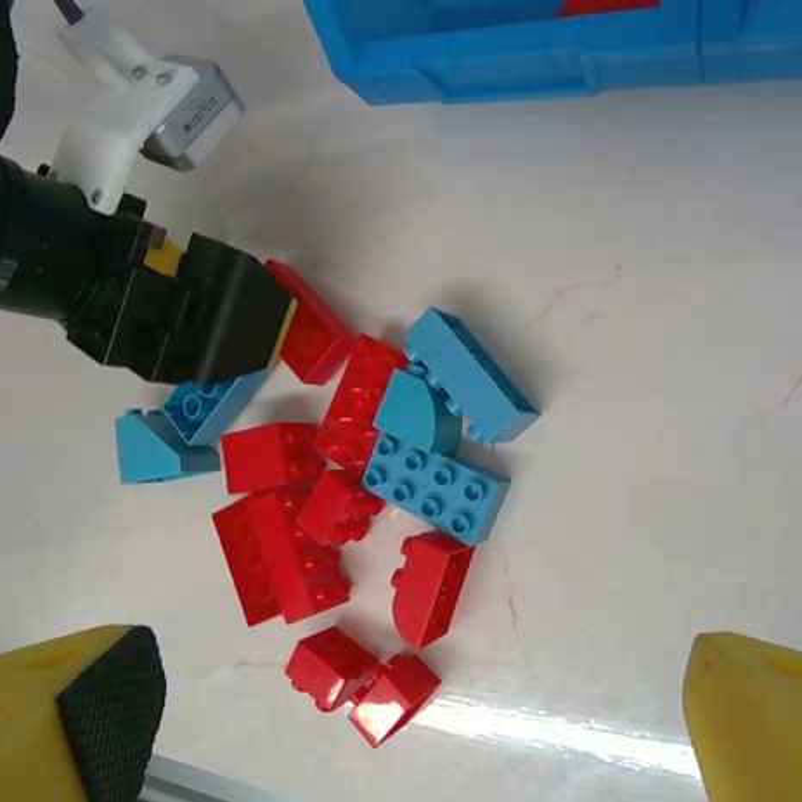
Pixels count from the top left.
Which object has less sideways clearance from the picture's right border, the light blue brick at <155, 454> or the small light-blue curved plastic brick at <416, 416>?

the small light-blue curved plastic brick

Which side of the light blue brick at <155, 454> do I nudge, right or left, so it ends up farther from the middle of the image?

right

